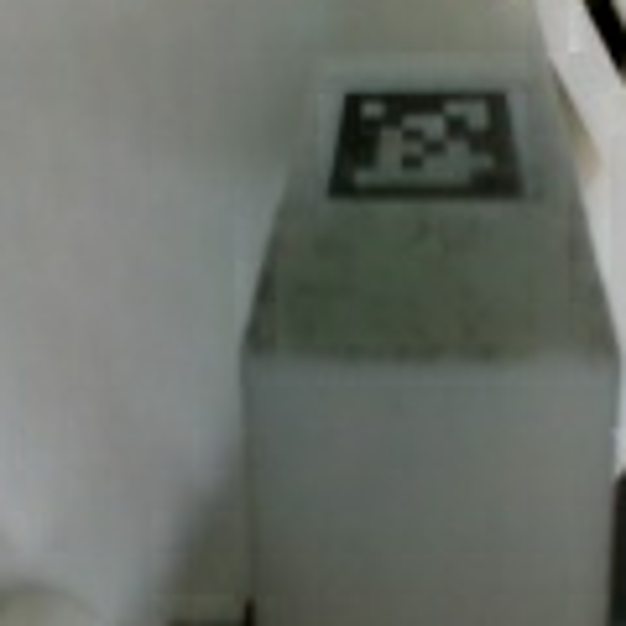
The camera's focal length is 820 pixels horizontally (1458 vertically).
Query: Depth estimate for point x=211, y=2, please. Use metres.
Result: 0.153 metres
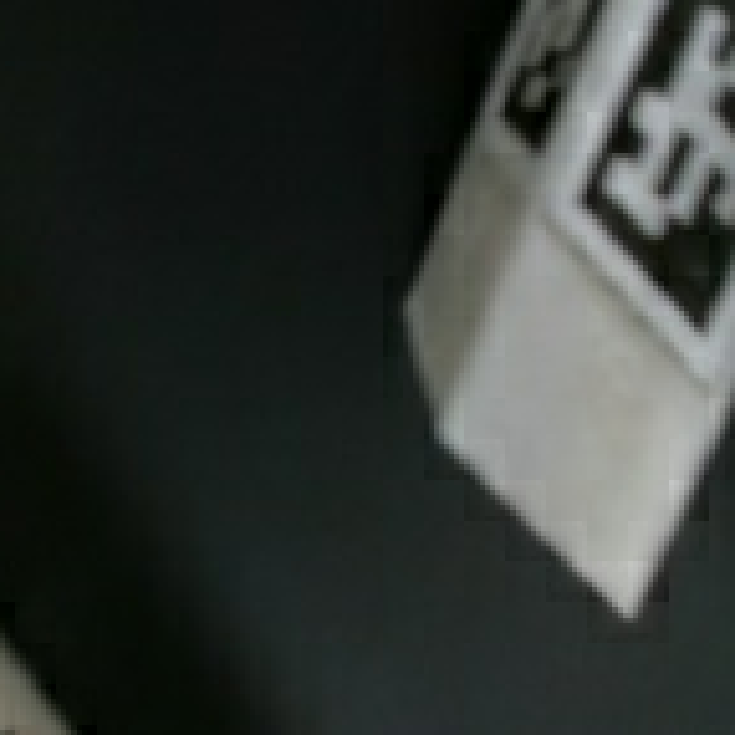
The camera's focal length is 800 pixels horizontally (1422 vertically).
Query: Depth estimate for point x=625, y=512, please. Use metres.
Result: 0.105 metres
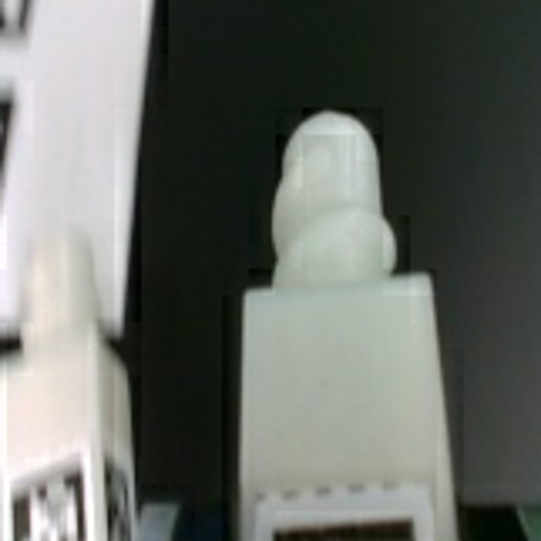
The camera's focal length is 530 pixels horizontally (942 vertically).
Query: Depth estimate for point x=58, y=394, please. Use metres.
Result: 0.158 metres
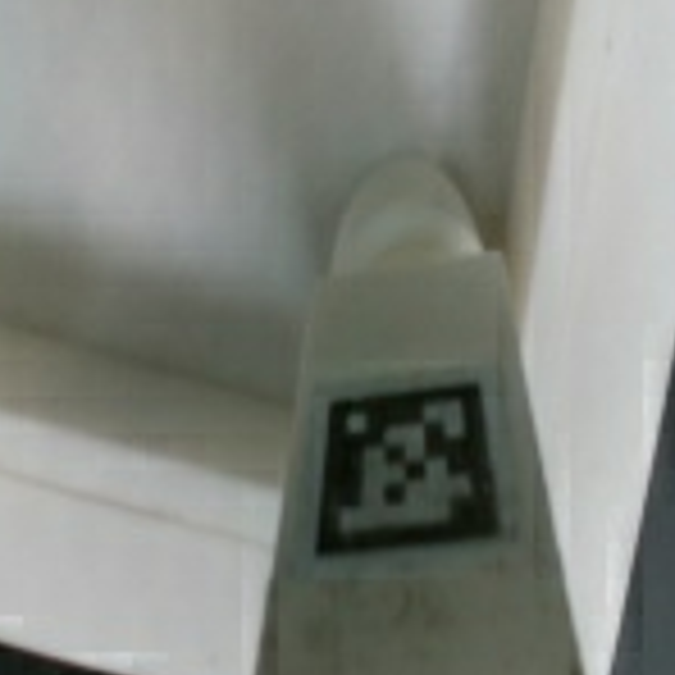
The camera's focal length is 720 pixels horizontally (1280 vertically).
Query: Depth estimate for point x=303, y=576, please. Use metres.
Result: 0.073 metres
